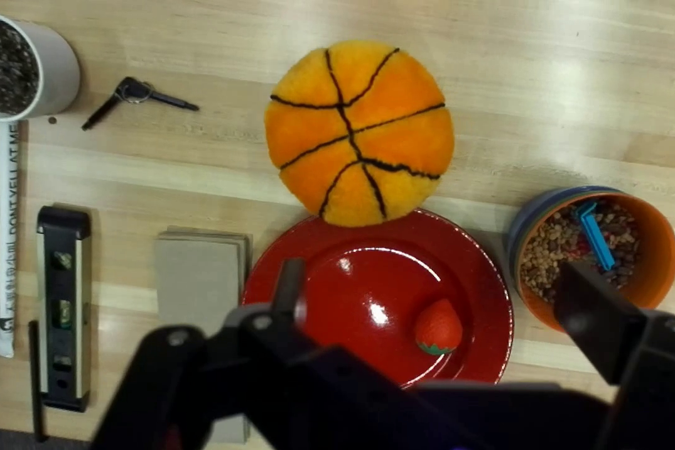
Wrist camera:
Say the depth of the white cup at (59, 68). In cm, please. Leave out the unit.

36.4

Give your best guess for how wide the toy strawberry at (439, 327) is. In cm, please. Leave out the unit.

4.6

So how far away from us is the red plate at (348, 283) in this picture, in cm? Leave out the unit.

43.5

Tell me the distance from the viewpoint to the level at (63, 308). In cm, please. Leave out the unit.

44.6

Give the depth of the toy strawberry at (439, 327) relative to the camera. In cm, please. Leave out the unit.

41.5

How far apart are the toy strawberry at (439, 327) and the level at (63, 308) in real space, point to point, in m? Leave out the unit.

0.359

